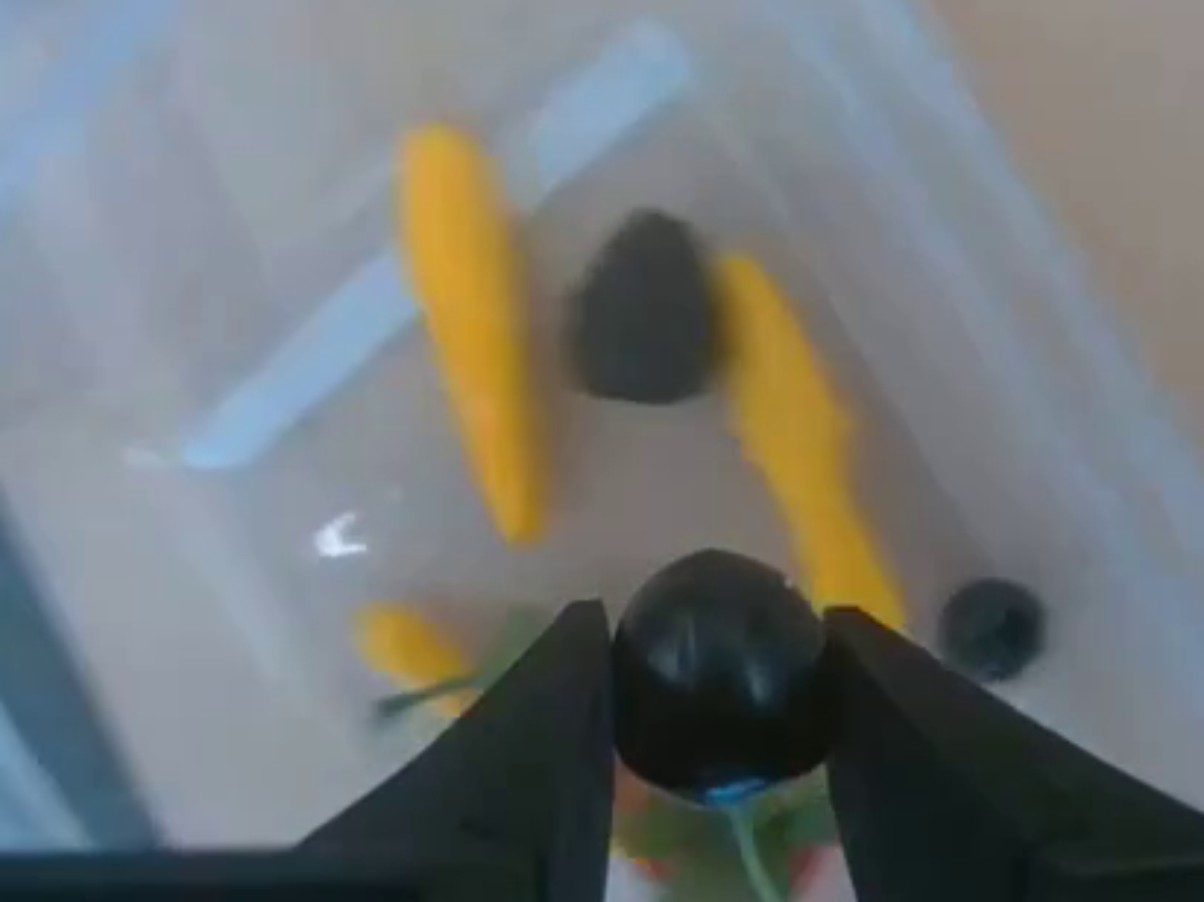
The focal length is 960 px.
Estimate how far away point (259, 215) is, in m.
0.169
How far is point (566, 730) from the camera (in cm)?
7.2
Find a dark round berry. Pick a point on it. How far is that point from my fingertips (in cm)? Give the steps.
Where the fingertips would meet: pixel (736, 658), depth ≈ 10.9 cm
Dark round berry: pixel (994, 610), depth ≈ 14.3 cm
Ahead = object depth - fingertip depth = 14.3 - 10.9 = 3.4 cm
Right of the fingertips ≈ 4.2 cm
Down from the fingertips ≈ -0.1 cm
Total distance = √(ahead² + right² + down²) = √(3.4² + 4.2² + (-0.1)²) = 5.4 cm
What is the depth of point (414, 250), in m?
0.151
